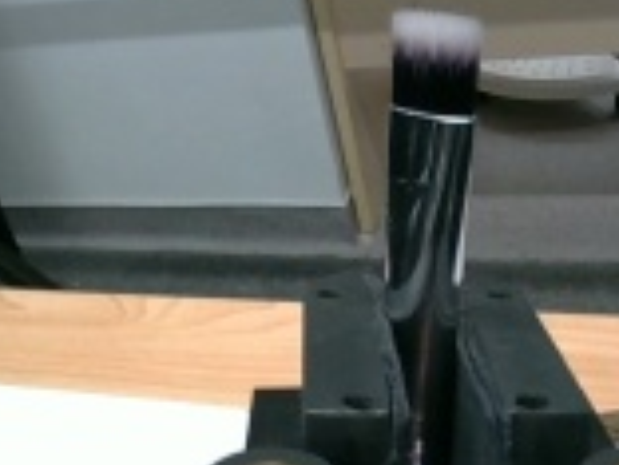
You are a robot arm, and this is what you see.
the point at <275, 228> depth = 1.6 m.
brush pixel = <426, 188>
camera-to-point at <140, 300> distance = 0.5 m.
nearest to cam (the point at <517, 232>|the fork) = Not found.
